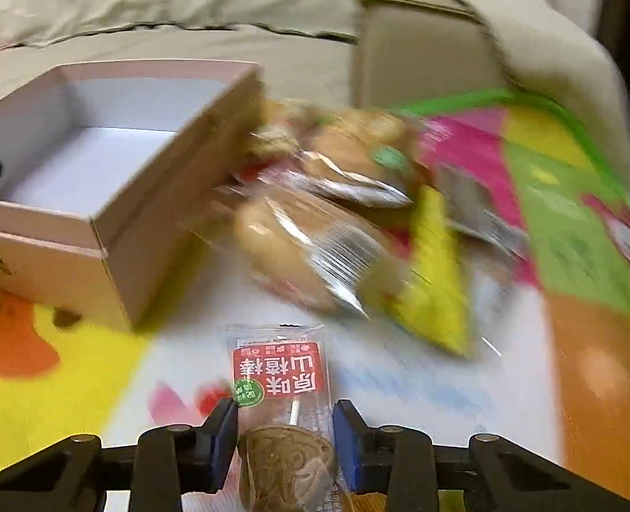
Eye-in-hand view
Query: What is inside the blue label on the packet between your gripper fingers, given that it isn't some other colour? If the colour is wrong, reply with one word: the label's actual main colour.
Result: Red
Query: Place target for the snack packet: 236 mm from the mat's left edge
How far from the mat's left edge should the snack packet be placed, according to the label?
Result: The snack packet should be placed 236 mm from the mat's left edge.
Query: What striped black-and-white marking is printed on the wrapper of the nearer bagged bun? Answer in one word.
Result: Barcode
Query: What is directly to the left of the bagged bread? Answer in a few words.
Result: An open, empty box
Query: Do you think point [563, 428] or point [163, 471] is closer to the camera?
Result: Point [163, 471]
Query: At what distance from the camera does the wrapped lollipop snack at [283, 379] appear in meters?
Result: ~0.145 metres
